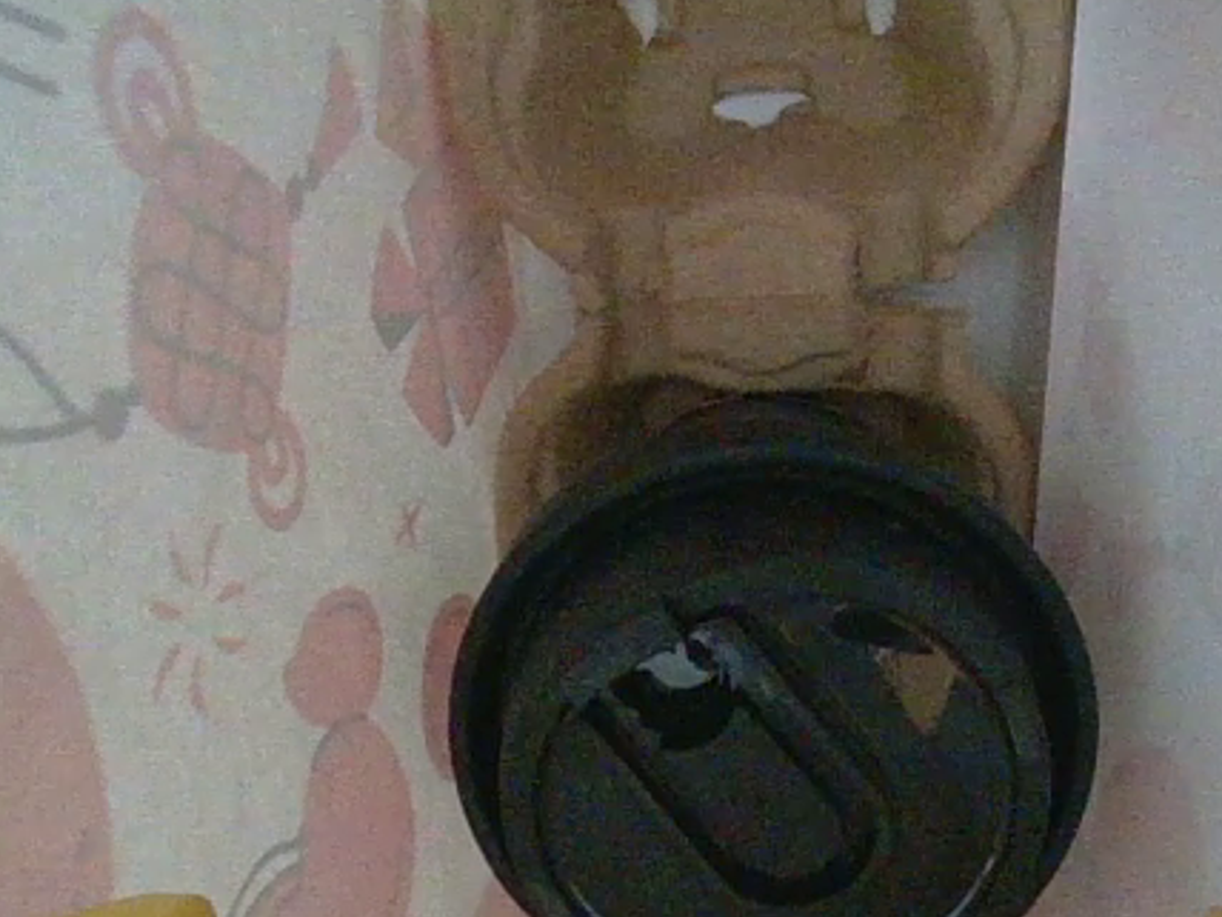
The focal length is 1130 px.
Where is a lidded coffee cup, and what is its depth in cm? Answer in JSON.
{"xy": [769, 727], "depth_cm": 13.8}
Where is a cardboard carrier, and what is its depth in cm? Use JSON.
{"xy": [755, 124], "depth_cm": 23.4}
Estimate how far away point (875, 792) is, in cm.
14.0
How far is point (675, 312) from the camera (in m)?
0.22
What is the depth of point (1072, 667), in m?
0.14
